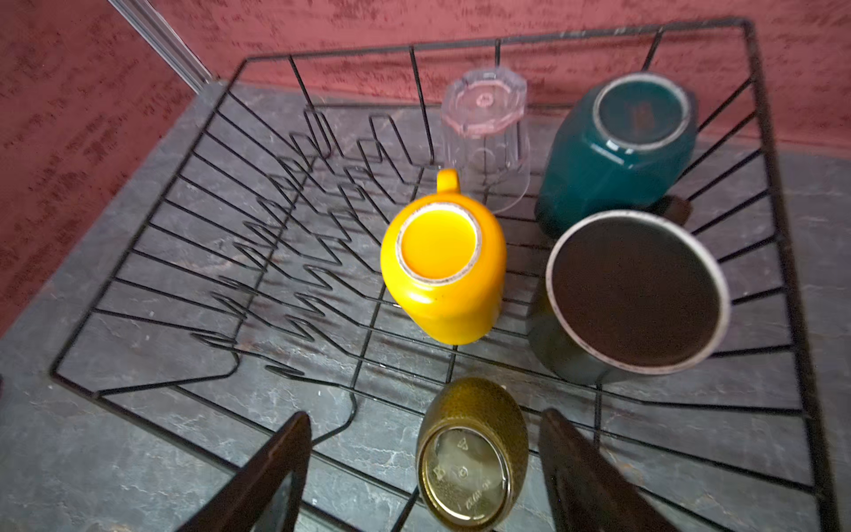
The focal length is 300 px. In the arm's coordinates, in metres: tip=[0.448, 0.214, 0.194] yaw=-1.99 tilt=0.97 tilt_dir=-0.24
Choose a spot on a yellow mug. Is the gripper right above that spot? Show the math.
Yellow mug: pixel (444, 240)
Going straight down, the gripper lands at: (453, 427)
Gap right in the image ~ 0.005 m (measured in the arm's xy plane; from this camera angle, the point appears left of the landing spot)
Gap up in the image ~ 0.092 m
Image right, in the arm's axes = (cos(yaw), sin(yaw)) = (cos(-1.99), sin(-1.99)) = (-0.407, -0.913)
Image up, in the arm's axes = (-sin(yaw), cos(yaw)) = (0.913, -0.407)
Move = gap right * image right + gap up * image up = 0.005 * (-0.407, -0.913) + 0.092 * (0.913, -0.407) = (0.082, -0.042) m
New position = tip + move = (0.448, 0.214) + (0.082, -0.042) = (0.530, 0.172) m
Length of the move = sqrt(0.082**2 + (-0.042)**2) = 0.092 m
Lined up (within 0.02 m)? 0.092 >= 0.02, so no
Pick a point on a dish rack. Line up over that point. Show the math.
Dish rack: pixel (243, 322)
Going straight down, the gripper lands at: (453, 427)
Gap right in the image ~ -0.248 m
Gap up in the image ~ 0.101 m
Image right, in the arm's axes = (cos(yaw), sin(yaw)) = (cos(-1.99), sin(-1.99)) = (-0.407, -0.913)
Image up, in the arm's axes = (-sin(yaw), cos(yaw)) = (0.913, -0.407)
Move = gap right * image right + gap up * image up = -0.248 * (-0.407, -0.913) + 0.101 * (0.913, -0.407) = (0.193, 0.185) m
New position = tip + move = (0.448, 0.214) + (0.193, 0.185) = (0.641, 0.399) m
Length of the move = sqrt(0.193**2 + 0.185**2) = 0.267 m
Lined up to begin with (within 0.02 m)? 0.267 >= 0.02, so no
